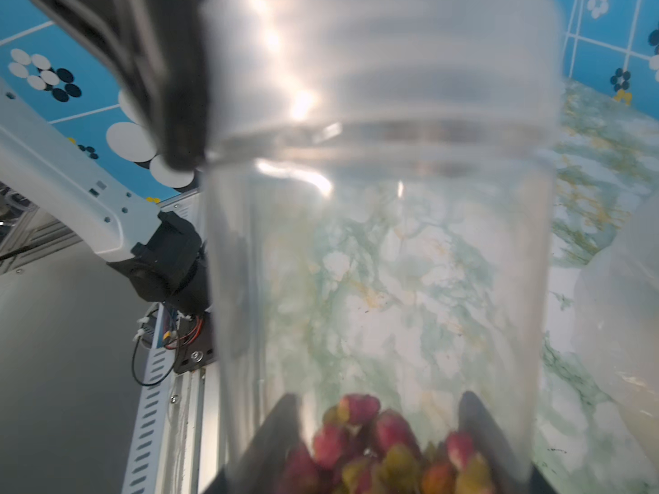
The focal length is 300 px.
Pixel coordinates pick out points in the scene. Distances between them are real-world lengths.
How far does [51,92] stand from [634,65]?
39.06 inches

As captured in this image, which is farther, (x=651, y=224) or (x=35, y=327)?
(x=35, y=327)

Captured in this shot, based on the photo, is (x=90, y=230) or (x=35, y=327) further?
(x=35, y=327)

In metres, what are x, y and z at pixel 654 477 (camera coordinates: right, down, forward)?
(0.268, 0.179, 0.221)

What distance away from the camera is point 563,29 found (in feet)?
1.727

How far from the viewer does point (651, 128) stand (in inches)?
16.51

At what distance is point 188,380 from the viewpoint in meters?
0.420

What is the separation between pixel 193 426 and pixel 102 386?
16.6 centimetres

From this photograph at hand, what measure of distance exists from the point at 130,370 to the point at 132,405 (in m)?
0.049

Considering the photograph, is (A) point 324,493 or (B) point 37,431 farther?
(B) point 37,431

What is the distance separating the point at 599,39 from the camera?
471 millimetres

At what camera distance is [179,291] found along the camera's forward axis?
0.428 meters

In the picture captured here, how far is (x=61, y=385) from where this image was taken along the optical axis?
480mm

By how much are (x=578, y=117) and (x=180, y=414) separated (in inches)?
29.46

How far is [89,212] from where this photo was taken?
336 mm

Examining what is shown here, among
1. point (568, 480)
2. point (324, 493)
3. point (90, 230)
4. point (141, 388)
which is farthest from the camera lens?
point (141, 388)

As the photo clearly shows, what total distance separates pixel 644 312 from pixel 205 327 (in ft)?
1.495

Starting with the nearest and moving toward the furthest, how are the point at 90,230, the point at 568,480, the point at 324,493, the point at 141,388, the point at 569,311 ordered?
the point at 324,493 < the point at 568,480 < the point at 569,311 < the point at 90,230 < the point at 141,388

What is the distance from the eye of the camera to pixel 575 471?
24.2 centimetres

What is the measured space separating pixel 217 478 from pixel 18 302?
2.568 ft

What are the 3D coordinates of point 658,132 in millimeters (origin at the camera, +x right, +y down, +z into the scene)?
(523, -169, 411)

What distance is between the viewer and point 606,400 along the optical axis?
0.850 ft

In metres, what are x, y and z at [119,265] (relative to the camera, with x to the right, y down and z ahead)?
(-0.237, 0.019, 0.382)
